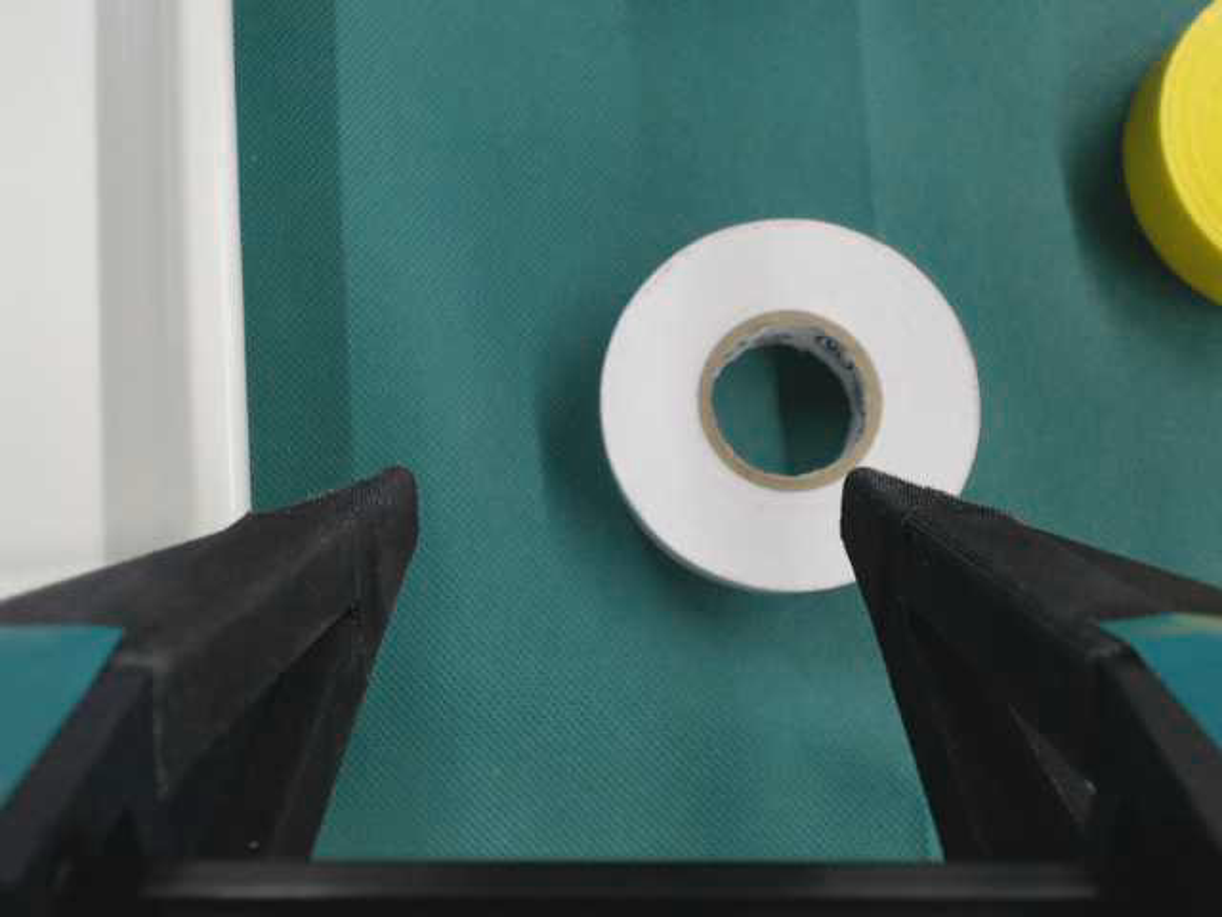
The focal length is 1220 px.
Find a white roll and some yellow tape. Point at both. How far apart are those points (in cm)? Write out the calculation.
White roll: pixel (808, 285), depth ~ 24.5 cm
Yellow tape: pixel (1173, 134), depth ~ 25.1 cm
Difference across the image ~ 8.4 cm
Depth difference = 25.1 - 24.5 = 0.6 cm
Total distance = sqrt(difference across the image**2 + depth difference**2) = sqrt(8.4**2 + 0.6**2) = 8.4 cm
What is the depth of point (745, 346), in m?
0.254
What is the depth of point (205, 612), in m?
0.107
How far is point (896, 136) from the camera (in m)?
0.269
